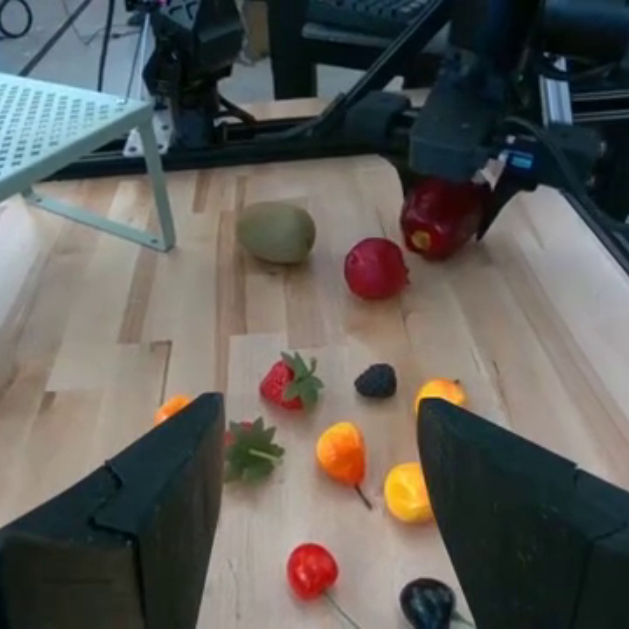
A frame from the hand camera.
**In image terms, is the red fruit at <376, 271> left of the end effector?**
no

**To get my fingers lined up with the kiwi at <275, 224>, which way and how far do I move sideways (centimeters)? Use signs: + is right.**
-0.8

**Tool tip moves 61 cm along its heading. Still short of the kiwi at <275, 224> afterwards?**
no

**Compute the lateral displacement of the dark berry at <376, 385> from the center of the fingertips. In centimeters, please. Use signs: + is right.**
5.7

**Is the dark berry at <376, 385> beyond where the jaws end up after a 40 cm advance along their pointing direction?**
no

**How far is the red fruit at <376, 271> beyond where the jaws currently end, along the gripper axis (centimeters)?**
31.4

